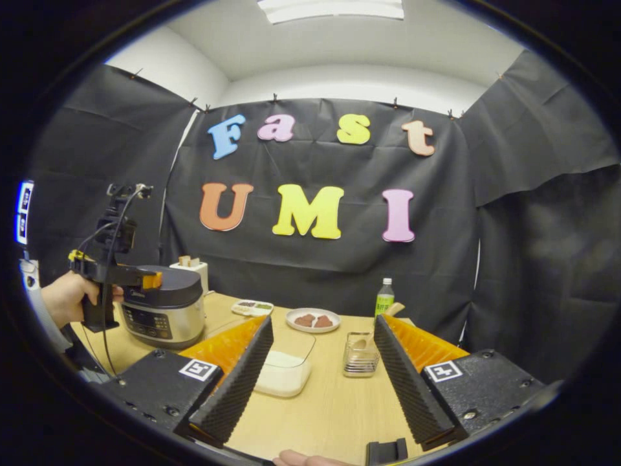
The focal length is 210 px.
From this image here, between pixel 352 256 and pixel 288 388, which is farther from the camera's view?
pixel 352 256

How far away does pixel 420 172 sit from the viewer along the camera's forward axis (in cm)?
97.0

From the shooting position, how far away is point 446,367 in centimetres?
5.5

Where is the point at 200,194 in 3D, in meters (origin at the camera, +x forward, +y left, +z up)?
(1.123, 0.672, 0.268)

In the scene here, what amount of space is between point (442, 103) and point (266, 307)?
6.161 feet

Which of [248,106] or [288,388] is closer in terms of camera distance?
[288,388]

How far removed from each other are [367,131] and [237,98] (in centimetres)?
109.8

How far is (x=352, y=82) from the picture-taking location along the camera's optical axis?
3.876 ft

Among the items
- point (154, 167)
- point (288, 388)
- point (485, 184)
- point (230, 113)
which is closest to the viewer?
point (288, 388)

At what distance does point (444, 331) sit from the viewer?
0.822 m

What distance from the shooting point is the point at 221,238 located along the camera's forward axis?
3.577ft

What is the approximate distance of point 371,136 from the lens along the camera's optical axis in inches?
41.68

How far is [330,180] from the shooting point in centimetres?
108.2

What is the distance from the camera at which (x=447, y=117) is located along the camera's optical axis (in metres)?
0.969

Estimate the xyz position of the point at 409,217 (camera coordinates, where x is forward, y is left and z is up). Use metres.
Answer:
(0.954, -0.496, 0.093)

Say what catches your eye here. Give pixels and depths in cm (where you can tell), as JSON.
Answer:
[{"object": "table", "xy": [328, 402]}, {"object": "rice cooker", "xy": [164, 313], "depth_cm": 34.2}, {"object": "chopstick holder", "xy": [359, 355], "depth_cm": 38.0}]

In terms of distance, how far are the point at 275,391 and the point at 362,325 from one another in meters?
0.528

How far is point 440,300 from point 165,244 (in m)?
1.607
